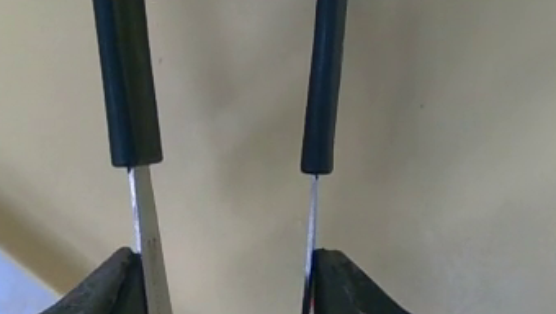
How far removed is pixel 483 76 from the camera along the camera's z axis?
0.176 m

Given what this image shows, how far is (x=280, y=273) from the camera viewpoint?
0.194 metres

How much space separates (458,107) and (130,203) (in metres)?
0.091

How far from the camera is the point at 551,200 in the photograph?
0.181 m

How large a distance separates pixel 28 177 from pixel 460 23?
122mm

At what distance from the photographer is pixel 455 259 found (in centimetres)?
18.8

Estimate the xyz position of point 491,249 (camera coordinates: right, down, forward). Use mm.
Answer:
(55, 24, 186)

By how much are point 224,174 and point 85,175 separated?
0.039 meters

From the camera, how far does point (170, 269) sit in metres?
0.198

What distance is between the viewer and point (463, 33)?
17.5 centimetres

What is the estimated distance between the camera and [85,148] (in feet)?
0.628

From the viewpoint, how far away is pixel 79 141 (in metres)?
0.191

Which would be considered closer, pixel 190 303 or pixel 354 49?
pixel 354 49

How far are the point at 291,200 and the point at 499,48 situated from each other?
65 millimetres

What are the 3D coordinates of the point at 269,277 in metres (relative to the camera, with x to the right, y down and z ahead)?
(-0.003, 0.033, 0.195)

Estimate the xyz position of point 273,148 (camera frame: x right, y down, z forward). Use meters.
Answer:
(-0.001, -0.002, 0.186)

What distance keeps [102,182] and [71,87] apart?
27 mm

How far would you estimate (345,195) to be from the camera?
18.7 cm
